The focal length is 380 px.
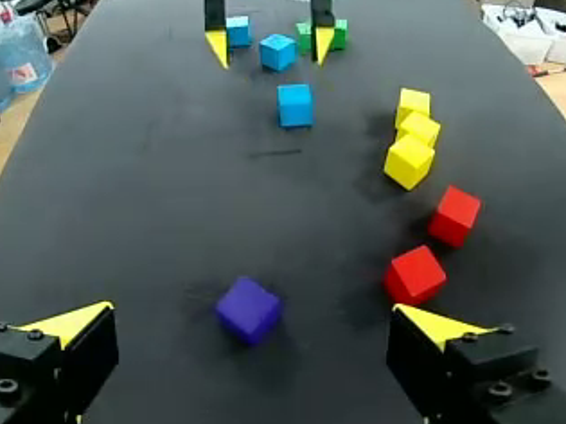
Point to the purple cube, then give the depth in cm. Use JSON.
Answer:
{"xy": [248, 308], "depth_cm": 23.4}

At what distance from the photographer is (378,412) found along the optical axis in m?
0.218

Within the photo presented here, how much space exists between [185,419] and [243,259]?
0.418ft

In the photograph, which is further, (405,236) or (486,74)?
(486,74)

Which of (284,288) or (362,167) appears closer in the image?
(284,288)

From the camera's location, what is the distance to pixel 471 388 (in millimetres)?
66

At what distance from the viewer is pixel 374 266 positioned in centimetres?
28.0

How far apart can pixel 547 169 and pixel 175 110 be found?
0.408 metres

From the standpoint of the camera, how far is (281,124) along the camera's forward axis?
1.197 feet

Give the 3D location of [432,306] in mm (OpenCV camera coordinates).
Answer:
(110, 71, 258)

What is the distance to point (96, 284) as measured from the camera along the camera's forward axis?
0.900 feet

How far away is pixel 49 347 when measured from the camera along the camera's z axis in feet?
0.215

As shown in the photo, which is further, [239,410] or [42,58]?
[42,58]

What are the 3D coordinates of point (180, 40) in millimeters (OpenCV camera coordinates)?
(-144, -243, 484)

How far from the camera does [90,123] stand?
388 mm

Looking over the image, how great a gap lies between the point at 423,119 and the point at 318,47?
0.123 meters

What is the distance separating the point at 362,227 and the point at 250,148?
0.131 metres

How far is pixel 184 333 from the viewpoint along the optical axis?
0.830ft
